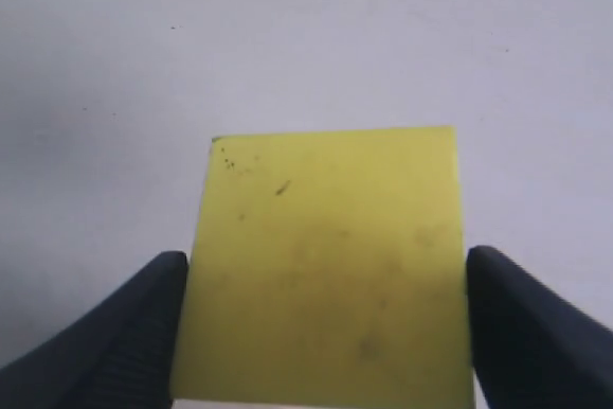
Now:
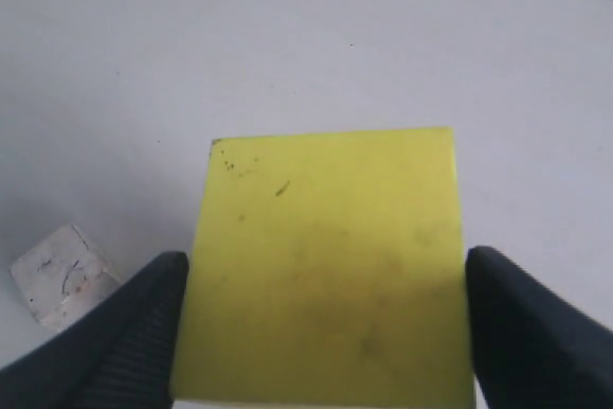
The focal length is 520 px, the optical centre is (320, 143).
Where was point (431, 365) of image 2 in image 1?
moved
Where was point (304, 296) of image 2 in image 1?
moved
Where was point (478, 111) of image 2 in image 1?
[342, 94]
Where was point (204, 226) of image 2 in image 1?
moved
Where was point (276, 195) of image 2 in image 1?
moved
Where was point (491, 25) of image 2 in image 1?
out of view
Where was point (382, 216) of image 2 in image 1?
moved
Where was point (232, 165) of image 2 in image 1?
moved
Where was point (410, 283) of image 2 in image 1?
moved
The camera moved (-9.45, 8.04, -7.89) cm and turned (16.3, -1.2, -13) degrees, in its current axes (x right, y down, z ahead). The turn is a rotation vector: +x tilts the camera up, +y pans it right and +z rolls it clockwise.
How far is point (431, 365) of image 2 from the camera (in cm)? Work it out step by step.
Match in image 1: it moved, so can't triangulate
Estimated depth: about 9.5 cm
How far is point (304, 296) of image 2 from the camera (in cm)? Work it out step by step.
Match in image 1: it moved, so can't triangulate
Estimated depth: about 10.5 cm
